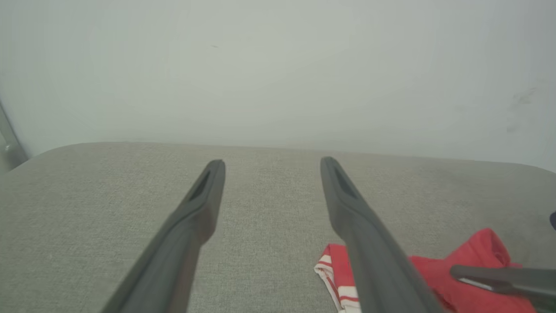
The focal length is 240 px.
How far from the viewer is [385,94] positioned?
0.608 meters

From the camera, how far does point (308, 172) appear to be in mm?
403

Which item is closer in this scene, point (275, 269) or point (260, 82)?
point (275, 269)

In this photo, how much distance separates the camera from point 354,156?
470mm

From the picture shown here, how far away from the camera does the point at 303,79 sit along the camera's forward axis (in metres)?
0.584

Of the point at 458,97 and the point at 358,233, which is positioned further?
the point at 458,97

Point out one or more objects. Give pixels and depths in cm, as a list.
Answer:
- garment (469, 298): 16.3 cm

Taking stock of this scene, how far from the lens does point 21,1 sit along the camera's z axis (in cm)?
48.7

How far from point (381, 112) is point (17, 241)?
706mm

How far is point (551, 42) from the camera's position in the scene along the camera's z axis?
0.550 metres

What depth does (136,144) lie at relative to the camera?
18.37 inches

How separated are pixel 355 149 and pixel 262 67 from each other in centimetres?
34.3

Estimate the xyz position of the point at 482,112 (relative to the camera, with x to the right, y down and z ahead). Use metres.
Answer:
(0.570, -0.123, 0.640)

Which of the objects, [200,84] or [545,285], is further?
[200,84]

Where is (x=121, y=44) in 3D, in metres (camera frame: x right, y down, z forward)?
(-0.357, -0.254, 0.539)

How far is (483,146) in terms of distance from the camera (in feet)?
2.284

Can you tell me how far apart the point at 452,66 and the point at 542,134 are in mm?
419

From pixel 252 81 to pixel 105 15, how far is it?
344 millimetres
